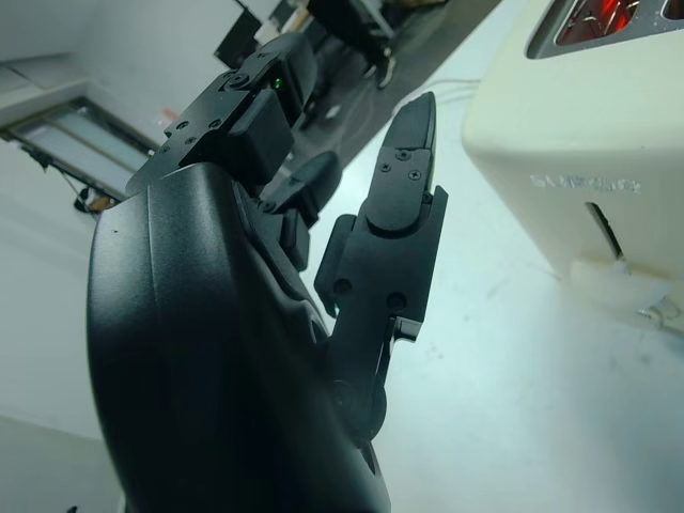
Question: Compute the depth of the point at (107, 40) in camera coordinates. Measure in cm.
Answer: 352.2

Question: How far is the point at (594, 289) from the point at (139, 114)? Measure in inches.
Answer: 196.4

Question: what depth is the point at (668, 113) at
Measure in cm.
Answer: 8.0

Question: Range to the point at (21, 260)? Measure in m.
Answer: 2.159

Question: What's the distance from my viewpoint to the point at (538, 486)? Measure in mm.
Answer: 169

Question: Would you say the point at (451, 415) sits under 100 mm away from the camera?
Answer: No.

